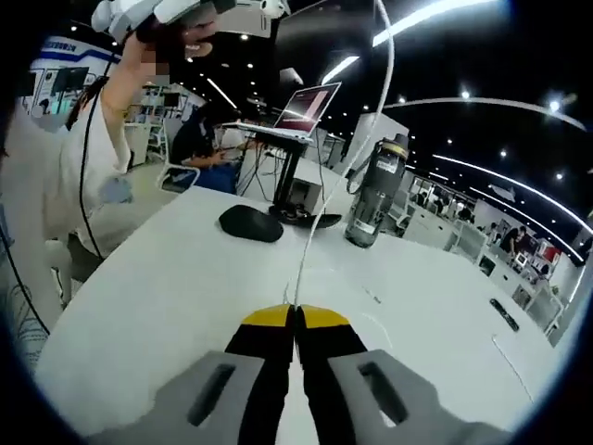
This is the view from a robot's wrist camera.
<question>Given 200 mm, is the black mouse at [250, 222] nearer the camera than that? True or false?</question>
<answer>False.</answer>
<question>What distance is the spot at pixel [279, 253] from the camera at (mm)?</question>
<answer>270</answer>
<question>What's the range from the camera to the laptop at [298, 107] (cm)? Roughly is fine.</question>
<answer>73</answer>
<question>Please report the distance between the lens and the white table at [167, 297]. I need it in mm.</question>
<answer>135</answer>
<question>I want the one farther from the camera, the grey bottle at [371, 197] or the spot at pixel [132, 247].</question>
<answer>grey bottle at [371, 197]</answer>
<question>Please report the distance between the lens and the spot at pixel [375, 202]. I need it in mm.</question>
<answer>366</answer>
